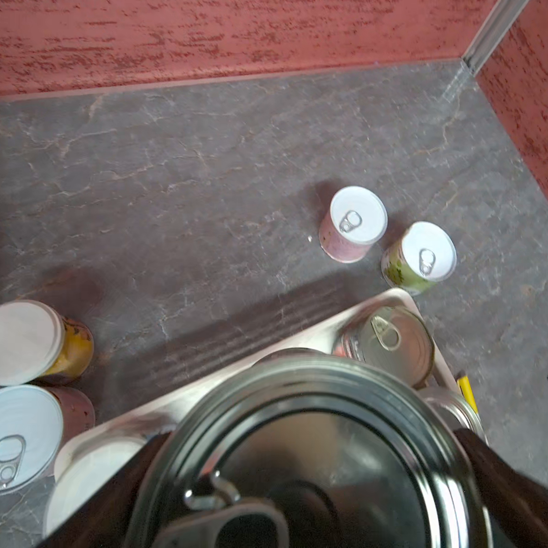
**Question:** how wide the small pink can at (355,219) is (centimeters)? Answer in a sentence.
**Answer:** The small pink can at (355,219) is approximately 7 cm in width.

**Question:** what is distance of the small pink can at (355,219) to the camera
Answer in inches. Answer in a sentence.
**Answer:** The range from the camera to the small pink can at (355,219) is 15 in.

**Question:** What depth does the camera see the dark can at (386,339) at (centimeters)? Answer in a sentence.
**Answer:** The dark can at (386,339) lies at roughly 29 cm from the camera.

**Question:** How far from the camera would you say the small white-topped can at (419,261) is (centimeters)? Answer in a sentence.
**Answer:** From the viewpoint of this photo, the small white-topped can at (419,261) is 38 cm away.

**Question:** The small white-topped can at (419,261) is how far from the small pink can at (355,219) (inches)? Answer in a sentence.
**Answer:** The 3D distance between the small pink can at (355,219) and the small white-topped can at (419,261) comes to 4 in.

